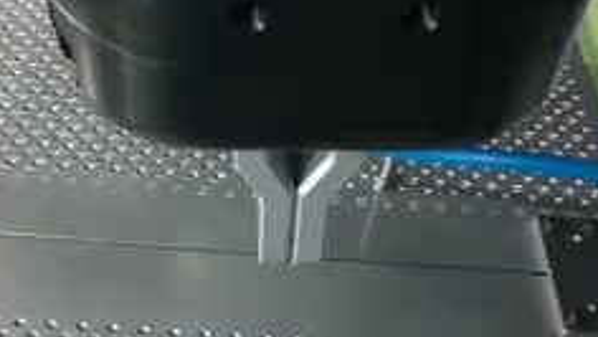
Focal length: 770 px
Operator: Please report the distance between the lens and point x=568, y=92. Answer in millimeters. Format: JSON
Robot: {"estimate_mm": 698}
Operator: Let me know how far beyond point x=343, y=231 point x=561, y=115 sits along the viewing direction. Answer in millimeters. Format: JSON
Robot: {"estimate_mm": 112}
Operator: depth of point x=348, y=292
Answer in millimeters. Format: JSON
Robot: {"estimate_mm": 528}
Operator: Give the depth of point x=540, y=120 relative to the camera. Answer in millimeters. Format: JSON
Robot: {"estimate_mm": 670}
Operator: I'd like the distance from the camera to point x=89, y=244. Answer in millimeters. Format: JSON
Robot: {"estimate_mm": 529}
